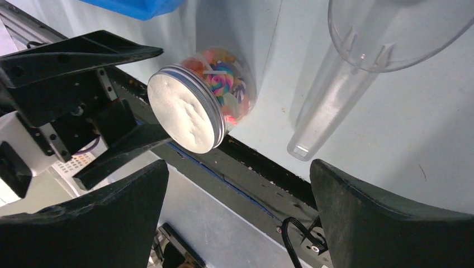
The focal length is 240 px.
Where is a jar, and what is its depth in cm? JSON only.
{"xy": [201, 89], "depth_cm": 18.7}
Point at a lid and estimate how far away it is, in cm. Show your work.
Pixel: (183, 101)
Opposite edges: (160, 69), (212, 148)
Size in pixels = √((212 - 160)² + (148 - 69)²) = 95 px
Real size ≈ 7.8 cm
Distance from the camera = focal length × real size / size in pixels = 240 × 7.8 / 95 = 19.7 cm
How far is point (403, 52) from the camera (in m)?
0.147
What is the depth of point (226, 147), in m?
0.319
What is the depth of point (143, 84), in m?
0.359
